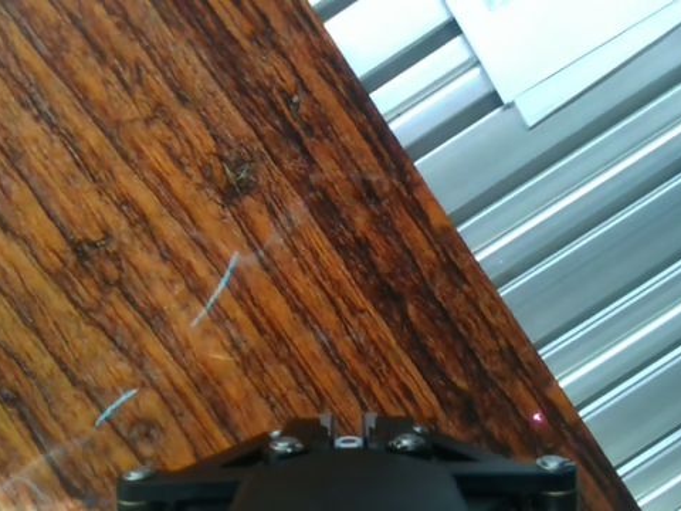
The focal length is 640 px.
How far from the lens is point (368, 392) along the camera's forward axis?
1.065ft

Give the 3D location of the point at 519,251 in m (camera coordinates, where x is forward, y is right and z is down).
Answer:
(0.320, 0.090, -0.002)

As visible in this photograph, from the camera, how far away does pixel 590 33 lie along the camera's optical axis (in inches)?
12.13

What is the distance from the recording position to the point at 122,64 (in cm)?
30.4

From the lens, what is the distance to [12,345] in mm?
318

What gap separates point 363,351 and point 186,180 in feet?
0.40

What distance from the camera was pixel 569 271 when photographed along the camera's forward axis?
0.32 meters

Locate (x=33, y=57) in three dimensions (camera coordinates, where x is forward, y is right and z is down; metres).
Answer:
(0.303, -0.143, -0.092)

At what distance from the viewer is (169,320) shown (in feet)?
1.04

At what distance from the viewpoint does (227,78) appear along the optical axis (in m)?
0.31

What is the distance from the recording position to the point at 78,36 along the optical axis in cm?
30.2

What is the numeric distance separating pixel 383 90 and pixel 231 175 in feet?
0.28

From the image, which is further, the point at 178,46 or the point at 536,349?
the point at 536,349

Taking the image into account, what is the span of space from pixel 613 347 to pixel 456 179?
11.9cm

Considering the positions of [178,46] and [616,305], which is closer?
[178,46]

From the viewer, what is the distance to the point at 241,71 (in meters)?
0.31

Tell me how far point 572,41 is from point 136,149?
0.22m

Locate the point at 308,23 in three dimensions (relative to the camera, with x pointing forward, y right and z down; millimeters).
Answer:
(304, -15, -110)

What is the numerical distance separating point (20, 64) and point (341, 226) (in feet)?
0.55

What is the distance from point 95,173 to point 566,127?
0.753 feet
